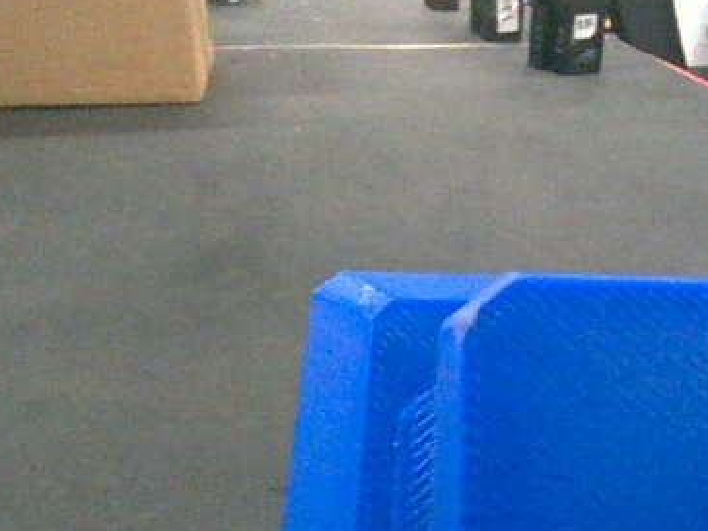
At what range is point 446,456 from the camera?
0.059 m

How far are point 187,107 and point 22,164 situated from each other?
9.91 inches

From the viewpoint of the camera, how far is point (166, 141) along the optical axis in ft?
3.132

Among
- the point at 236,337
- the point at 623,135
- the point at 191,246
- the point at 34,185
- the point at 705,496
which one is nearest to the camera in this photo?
the point at 705,496

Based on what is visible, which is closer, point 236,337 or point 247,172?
point 236,337

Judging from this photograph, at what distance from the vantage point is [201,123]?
3.341 ft

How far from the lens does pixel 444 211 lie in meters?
0.756

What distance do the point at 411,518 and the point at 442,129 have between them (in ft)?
3.139

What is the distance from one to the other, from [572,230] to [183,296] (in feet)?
1.138

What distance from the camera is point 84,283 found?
63.8cm

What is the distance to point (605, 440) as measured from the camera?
0.060m

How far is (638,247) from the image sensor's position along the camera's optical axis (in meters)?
0.675

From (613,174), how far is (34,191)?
1.941 feet

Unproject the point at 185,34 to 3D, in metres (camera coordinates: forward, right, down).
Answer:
(1.055, -0.205, -0.288)

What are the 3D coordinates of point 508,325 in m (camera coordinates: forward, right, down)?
(0.063, 0.013, 0.005)

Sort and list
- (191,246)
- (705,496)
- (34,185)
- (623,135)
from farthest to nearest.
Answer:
(623,135) > (34,185) > (191,246) > (705,496)

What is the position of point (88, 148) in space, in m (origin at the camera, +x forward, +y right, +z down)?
(0.934, -0.288, -0.126)

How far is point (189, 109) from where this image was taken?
3.514 feet

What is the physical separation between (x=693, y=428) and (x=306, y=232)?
66.0 centimetres

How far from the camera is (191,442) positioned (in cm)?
44.9

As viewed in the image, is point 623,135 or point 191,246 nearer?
point 191,246

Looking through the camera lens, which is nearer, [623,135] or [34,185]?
[34,185]

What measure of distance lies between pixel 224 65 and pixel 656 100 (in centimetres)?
66.6
